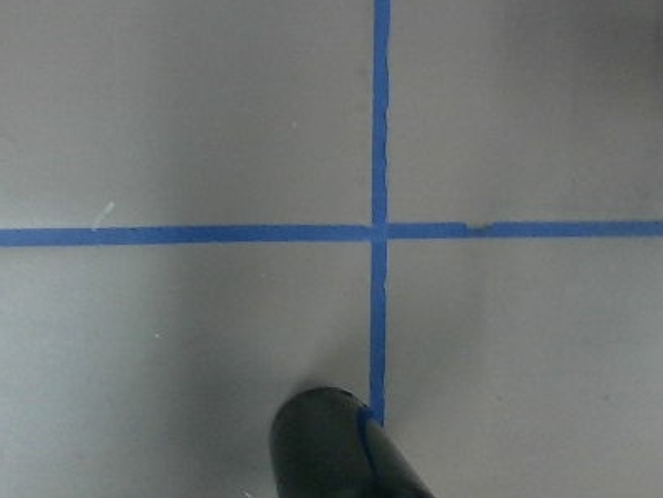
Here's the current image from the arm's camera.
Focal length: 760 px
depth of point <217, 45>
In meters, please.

roughly 0.429 meters

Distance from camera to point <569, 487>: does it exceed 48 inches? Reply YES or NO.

NO

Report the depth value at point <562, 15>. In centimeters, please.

roughly 45.7 centimeters

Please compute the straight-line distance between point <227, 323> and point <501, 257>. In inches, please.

roughly 6.8 inches

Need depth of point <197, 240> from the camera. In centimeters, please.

roughly 44.0 centimeters

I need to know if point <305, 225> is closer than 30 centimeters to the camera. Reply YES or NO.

NO

